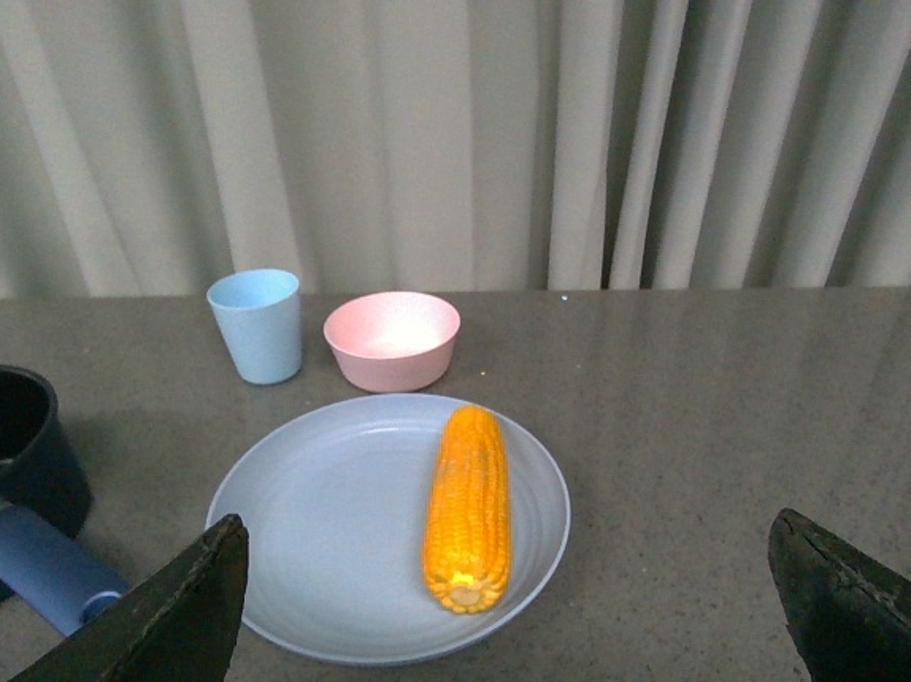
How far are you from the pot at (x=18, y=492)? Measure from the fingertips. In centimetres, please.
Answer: roughly 36.7 centimetres
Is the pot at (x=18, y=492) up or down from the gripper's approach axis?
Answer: down
